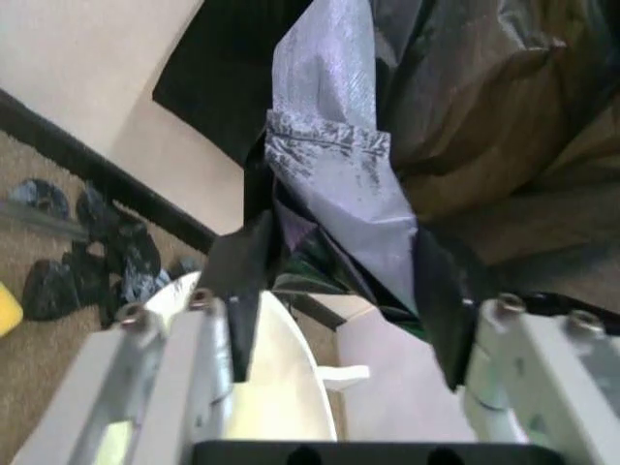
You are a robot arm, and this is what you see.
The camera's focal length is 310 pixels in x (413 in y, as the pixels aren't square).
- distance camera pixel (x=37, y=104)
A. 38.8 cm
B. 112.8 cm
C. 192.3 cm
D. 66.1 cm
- A. 38.8 cm
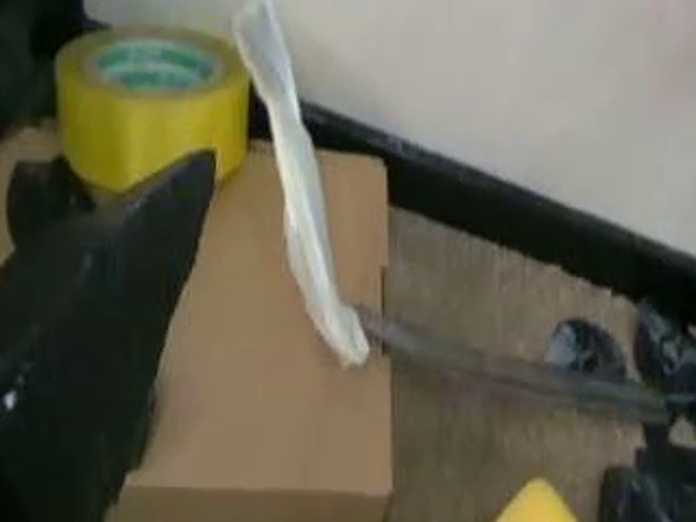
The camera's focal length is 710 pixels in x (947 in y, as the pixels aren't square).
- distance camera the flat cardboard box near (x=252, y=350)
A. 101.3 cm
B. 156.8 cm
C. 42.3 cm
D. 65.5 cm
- C. 42.3 cm
